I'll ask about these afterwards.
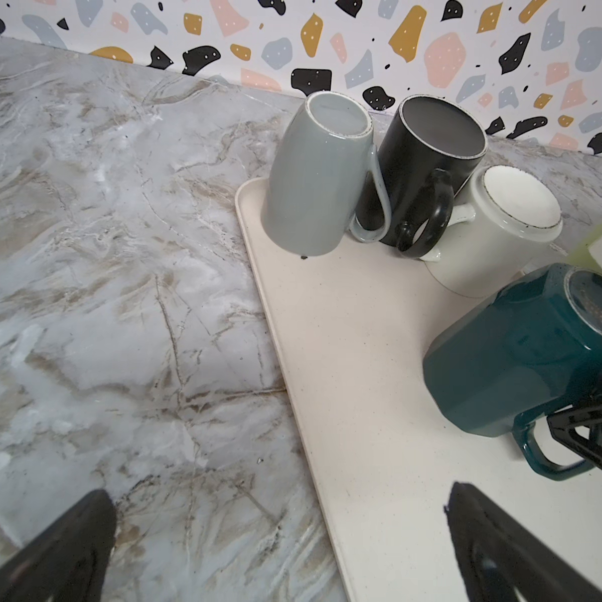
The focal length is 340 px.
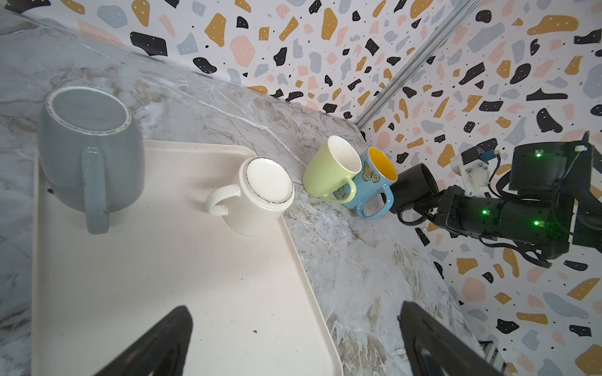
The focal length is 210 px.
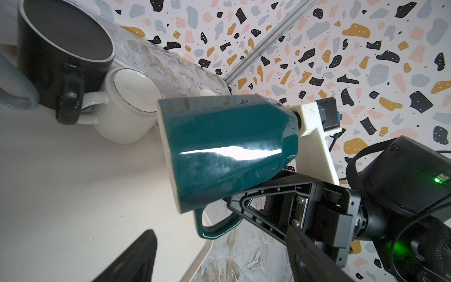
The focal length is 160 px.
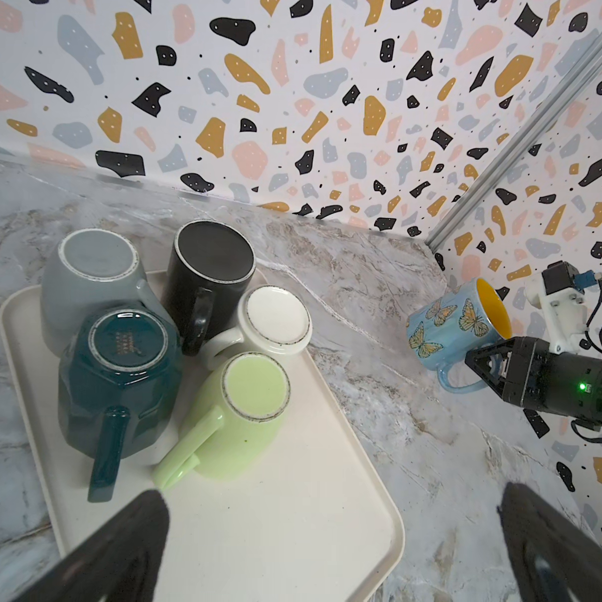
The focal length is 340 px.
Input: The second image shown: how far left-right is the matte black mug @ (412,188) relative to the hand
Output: right 24.2 cm
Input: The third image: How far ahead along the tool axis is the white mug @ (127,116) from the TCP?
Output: 13.7 cm
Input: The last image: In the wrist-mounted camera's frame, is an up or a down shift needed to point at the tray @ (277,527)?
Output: down
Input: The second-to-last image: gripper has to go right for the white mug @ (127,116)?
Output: nope
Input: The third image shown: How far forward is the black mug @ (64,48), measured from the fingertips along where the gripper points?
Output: 11.8 cm
